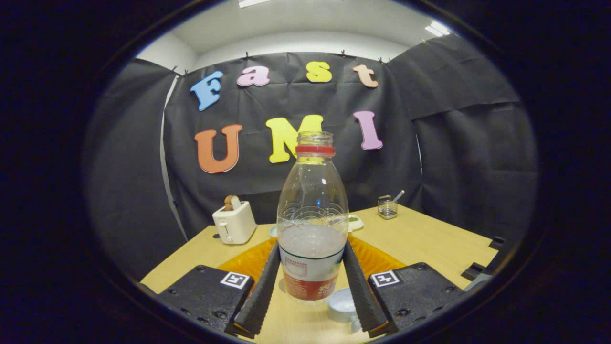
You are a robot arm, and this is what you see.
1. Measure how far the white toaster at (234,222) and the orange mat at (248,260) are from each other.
50.5 centimeters
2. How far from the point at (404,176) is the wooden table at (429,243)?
73.9 centimeters
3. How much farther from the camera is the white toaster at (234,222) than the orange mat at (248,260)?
42.8 centimeters
